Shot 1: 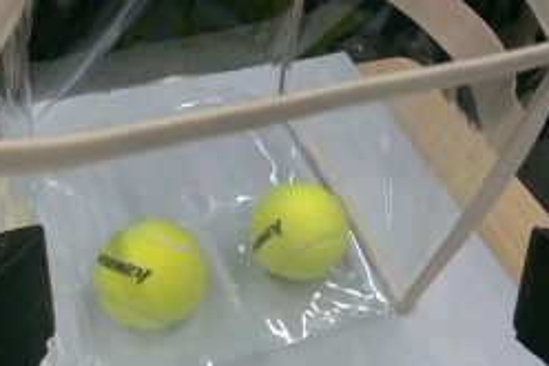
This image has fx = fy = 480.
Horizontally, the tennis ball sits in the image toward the left.
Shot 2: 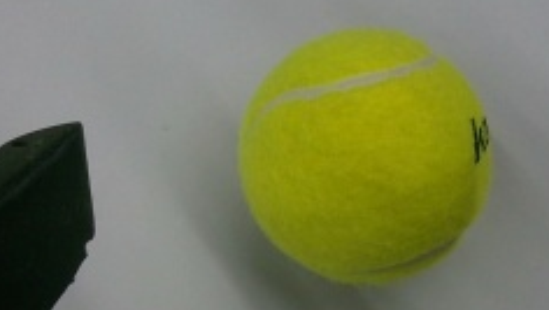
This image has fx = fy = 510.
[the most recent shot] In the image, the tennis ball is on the right.
